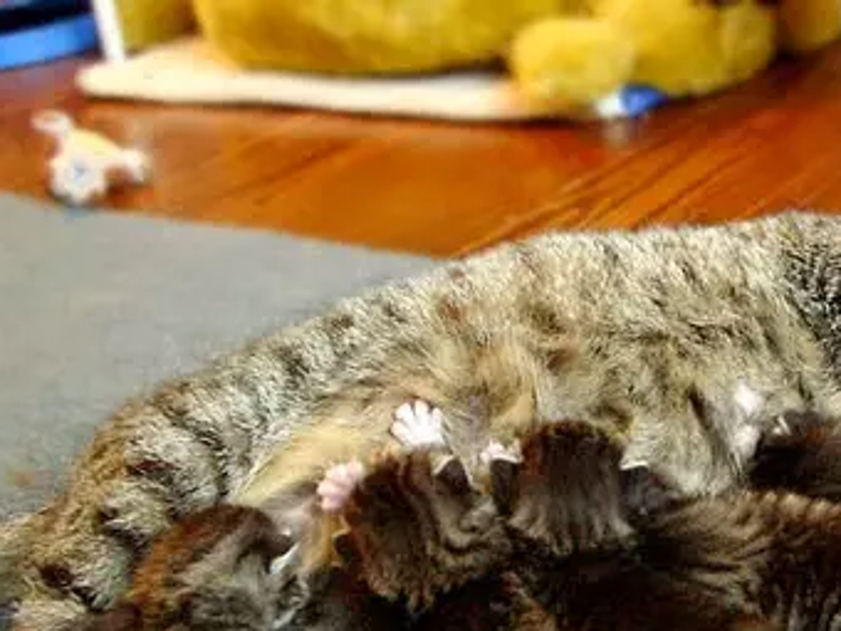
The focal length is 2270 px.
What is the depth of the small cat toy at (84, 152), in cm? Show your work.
Edges: (31, 121), (148, 178)
Physical size ≈ 9.0 cm
Size in pixels = sqrt((148 - 31)^2 + (178 - 121)^2) = 130 px
Depth = focal length * physical size / size in pixels = 2270 * 9.0 / 130 = 157.2 cm
